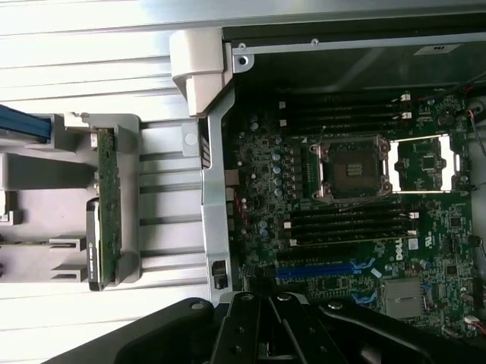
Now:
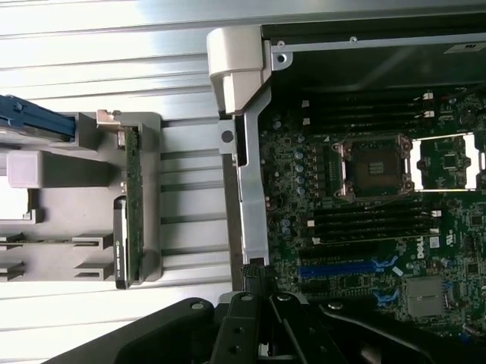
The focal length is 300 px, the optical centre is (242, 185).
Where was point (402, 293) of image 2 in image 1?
[381, 294]
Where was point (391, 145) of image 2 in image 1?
[369, 147]
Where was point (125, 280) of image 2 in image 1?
[99, 282]
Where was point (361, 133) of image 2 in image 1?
[339, 135]
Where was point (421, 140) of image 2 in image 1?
[399, 142]
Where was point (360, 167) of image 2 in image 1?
[338, 169]
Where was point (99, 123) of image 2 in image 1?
[67, 125]
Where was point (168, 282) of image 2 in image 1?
[147, 283]
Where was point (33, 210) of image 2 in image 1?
[11, 212]
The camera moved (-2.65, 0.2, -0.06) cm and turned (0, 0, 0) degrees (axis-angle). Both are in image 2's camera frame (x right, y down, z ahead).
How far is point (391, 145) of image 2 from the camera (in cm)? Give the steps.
Match in image 1: (369, 147)
Lens distortion: small
Corrected for the turn = (369, 147) rotated by (0, 0, 0) degrees = (369, 147)
Parallax in x = 369 - 391 = -22 px
Pixels from centre = 369 - 242 = 127 px
Depth = (focal length * move right - pixels from centre * move ahead) / parallax = (300 * (-2.65) - 127 * (-0.06)) / (-22) = (-795 - (-7.62)) / (-22) = -787.38 / (-22) = 35.8 cm
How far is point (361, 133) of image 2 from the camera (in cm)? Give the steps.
Match in image 1: (339, 135)
Lens distortion: small
Corrected for the turn = (339, 135) rotated by (0, 0, 0) degrees = (339, 135)
Parallax in x = 339 - 361 = -22 px
Pixels from centre = 339 - 242 = 97 px
Depth = (focal length * move right - pixels from centre * move ahead) / parallax = (300 * (-2.65) - 97 * (-0.06)) / (-22) = (-795 - (-5.82)) / (-22) = -789.18 / (-22) = 35.9 cm
